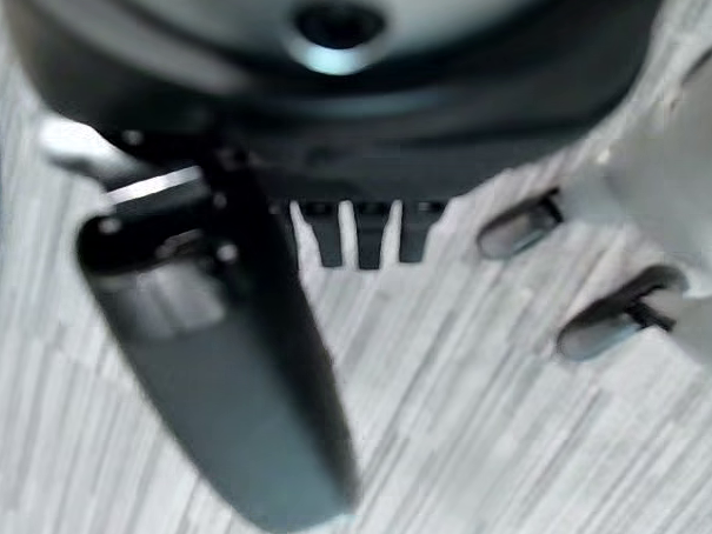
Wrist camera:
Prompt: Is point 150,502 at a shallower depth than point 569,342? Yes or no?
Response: no

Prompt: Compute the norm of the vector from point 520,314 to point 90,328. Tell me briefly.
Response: It's about 0.853 m.

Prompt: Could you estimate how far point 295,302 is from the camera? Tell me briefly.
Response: That's 0.067 m.

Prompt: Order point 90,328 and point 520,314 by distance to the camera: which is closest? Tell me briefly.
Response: The nearer one is point 520,314.

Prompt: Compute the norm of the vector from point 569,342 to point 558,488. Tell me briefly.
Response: Roughly 0.268 m in a straight line.

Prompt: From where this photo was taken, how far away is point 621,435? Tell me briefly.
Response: Depth: 0.570 m.

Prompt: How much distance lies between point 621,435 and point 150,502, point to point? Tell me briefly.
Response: I'd say 0.967 m.

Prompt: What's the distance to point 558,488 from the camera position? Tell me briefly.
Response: Depth: 0.599 m.

